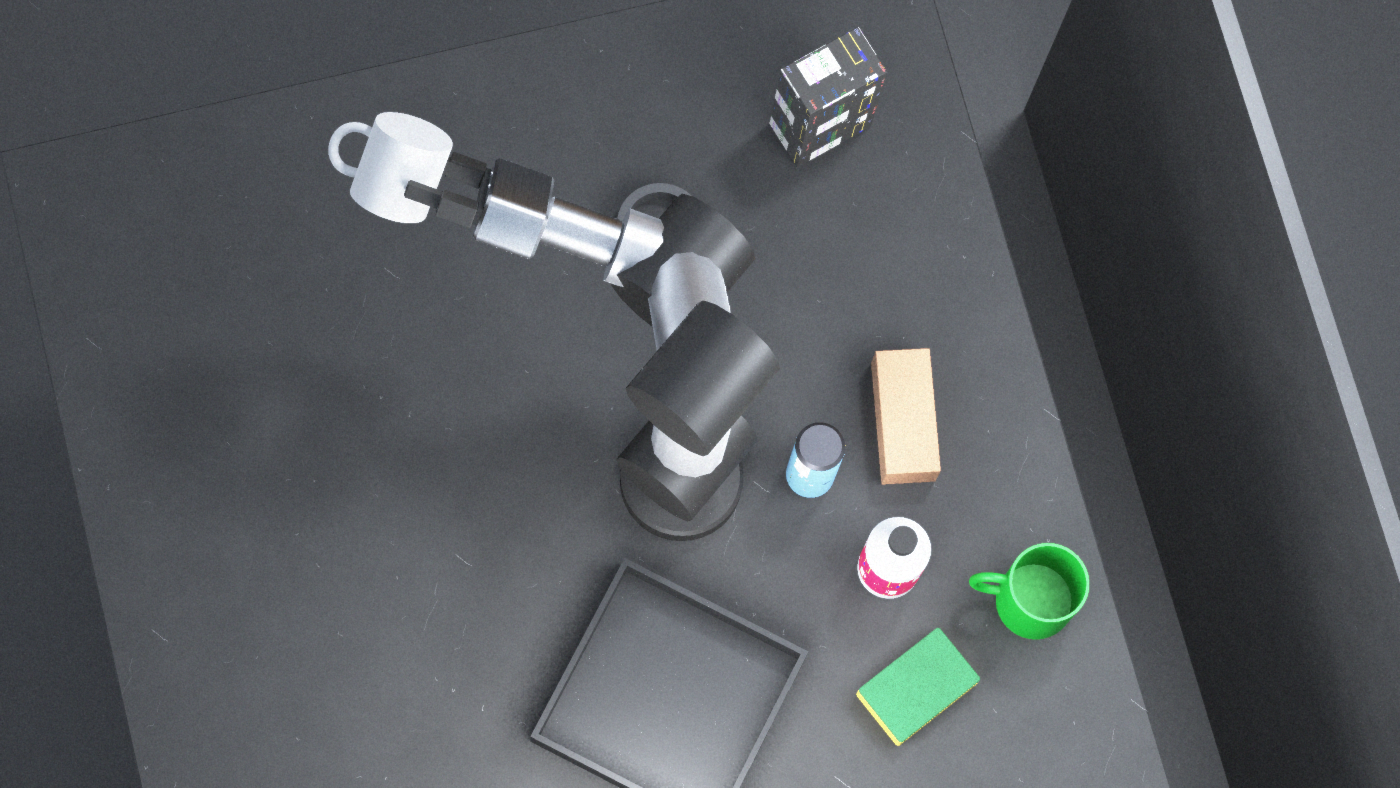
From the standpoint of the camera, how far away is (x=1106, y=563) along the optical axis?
4.247m

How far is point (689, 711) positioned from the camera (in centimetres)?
339.8

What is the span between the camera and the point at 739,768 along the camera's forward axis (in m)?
3.385

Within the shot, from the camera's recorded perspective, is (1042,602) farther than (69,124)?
No

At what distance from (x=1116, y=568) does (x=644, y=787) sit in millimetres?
1083

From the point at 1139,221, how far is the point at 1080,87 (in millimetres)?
226

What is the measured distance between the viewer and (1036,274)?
434.5cm

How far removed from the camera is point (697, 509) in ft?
10.822

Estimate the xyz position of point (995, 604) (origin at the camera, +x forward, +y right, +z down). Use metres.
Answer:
(3.447, 0.321, 0.228)

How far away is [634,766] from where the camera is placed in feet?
11.088

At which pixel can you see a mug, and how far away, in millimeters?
[394, 163], 3115 millimeters

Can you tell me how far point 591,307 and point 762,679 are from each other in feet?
1.491

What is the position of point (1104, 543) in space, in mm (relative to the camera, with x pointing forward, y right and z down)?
(4254, 542, 200)

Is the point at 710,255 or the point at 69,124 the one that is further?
the point at 69,124

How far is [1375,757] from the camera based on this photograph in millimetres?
3508

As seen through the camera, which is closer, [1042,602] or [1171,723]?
[1042,602]

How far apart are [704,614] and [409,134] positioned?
0.644 metres

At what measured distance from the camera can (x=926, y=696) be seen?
3.387m

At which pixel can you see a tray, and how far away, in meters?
(667, 689), 3.402 meters
